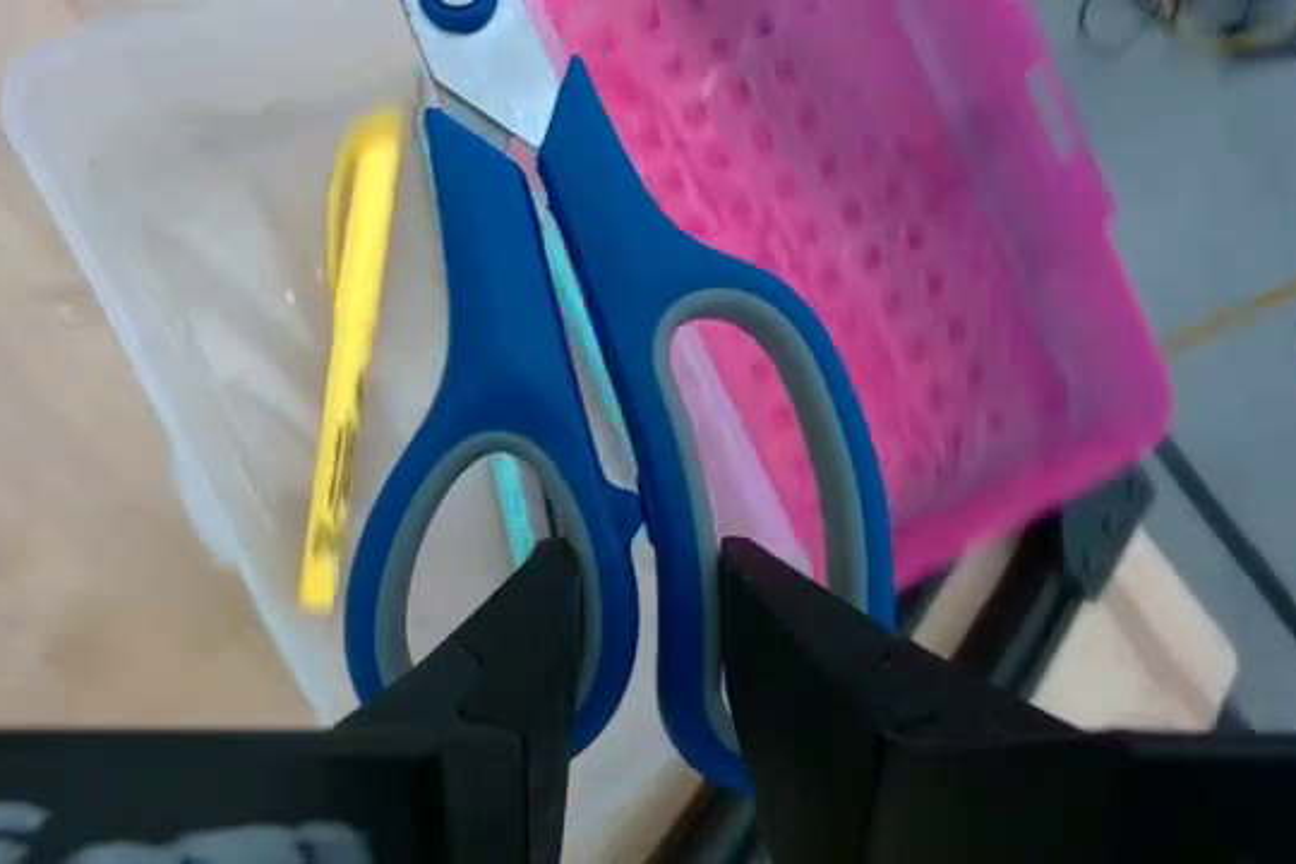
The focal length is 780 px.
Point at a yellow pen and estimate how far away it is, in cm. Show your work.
Position in the image: (363, 183)
Edge pixels: (303, 604), (373, 113)
Size in pixels = sqrt((373 - 303)^2 + (604 - 113)^2) = 496 px
Physical size: about 13.7 cm
Depth = focal length * physical size / size in pixels = 780 * 13.7 / 496 = 21.5 cm
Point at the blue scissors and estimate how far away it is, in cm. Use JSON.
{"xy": [656, 279], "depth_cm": 10.2}
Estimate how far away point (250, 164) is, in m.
0.209
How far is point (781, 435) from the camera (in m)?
0.237
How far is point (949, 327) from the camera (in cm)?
25.4
